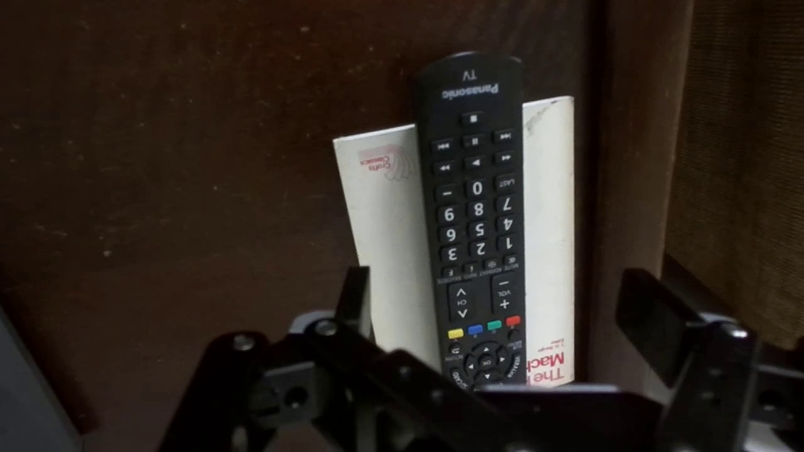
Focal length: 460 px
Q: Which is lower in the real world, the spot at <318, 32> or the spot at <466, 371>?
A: It's the spot at <318, 32>.
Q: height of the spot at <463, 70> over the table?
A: It's 3.0 cm up.
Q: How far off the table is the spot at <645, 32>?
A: Its height is 1.9 cm.
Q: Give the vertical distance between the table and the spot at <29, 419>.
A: Its height is 1.9 cm.
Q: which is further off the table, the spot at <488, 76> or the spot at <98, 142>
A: The spot at <488, 76> is higher.
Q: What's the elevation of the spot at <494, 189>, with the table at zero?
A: It's 3.1 cm up.
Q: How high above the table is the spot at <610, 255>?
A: Its height is 1.6 cm.
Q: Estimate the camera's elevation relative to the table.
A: The camera is at 22.5 cm.
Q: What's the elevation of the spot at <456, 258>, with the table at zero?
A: Its height is 3.0 cm.
